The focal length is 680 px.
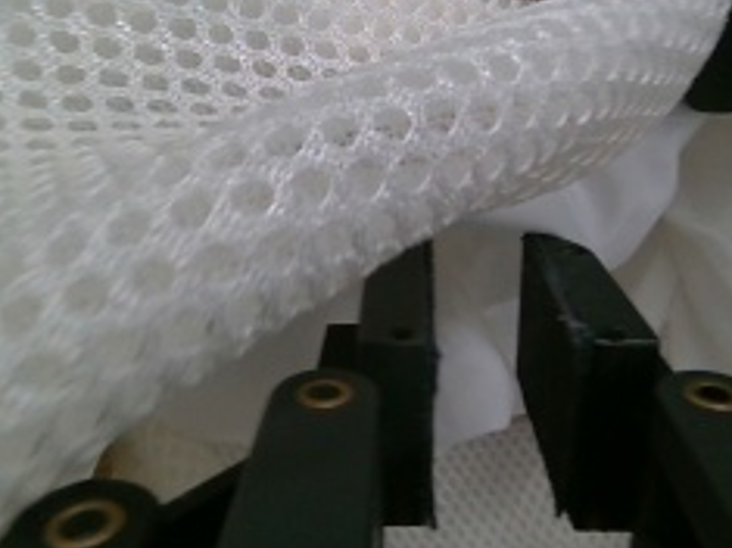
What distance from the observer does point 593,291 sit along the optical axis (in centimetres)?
8.9

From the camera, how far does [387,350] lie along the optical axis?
7.9cm

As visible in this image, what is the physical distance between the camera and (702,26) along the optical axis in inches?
4.43

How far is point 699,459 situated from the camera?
0.186 feet

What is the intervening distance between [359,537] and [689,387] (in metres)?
0.038

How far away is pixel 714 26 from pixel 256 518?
110 millimetres

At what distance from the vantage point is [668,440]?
6.3 centimetres

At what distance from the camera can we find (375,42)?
0.159 meters

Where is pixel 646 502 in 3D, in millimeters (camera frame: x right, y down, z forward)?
(30, 25, 70)

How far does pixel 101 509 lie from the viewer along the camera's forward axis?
5.9 cm

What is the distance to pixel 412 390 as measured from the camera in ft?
0.258

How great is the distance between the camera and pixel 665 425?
0.210ft

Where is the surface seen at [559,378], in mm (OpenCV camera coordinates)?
(24, 13, 83)

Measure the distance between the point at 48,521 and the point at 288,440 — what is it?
21 millimetres

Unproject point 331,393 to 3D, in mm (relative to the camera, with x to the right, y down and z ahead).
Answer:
(-4, 13, 74)

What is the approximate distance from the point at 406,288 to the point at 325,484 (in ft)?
0.125
